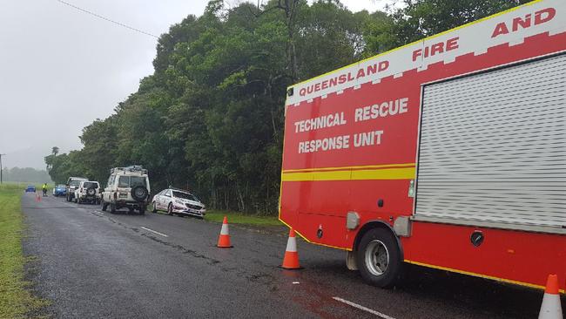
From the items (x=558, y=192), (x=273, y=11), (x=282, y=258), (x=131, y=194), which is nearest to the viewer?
(x=558, y=192)

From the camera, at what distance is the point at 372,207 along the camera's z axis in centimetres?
765

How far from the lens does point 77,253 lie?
423 inches

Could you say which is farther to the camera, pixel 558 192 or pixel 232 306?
pixel 232 306

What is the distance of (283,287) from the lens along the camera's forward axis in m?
7.54

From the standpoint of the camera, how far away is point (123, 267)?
9062mm

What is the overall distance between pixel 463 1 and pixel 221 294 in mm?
13804

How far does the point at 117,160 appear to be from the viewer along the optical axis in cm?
5250

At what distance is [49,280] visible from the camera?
776cm

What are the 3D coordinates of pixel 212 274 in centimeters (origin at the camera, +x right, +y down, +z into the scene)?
(-126, 205, 847)

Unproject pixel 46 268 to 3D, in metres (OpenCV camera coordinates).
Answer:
(-4.34, 2.01, 8.75)

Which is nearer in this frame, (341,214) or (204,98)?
(341,214)

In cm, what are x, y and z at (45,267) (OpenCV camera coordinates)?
(-445, 201, 893)

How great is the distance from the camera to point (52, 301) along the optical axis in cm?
640

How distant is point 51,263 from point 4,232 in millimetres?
6909

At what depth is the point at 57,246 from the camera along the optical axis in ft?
38.9

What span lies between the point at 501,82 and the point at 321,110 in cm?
375

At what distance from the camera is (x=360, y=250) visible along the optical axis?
7.91 meters

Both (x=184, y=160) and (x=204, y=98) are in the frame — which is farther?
(x=184, y=160)

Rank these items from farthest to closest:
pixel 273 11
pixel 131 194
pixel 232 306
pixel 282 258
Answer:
pixel 273 11
pixel 131 194
pixel 282 258
pixel 232 306

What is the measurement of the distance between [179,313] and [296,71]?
20.8m

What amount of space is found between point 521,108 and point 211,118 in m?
24.0

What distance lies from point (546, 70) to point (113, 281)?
6910 mm
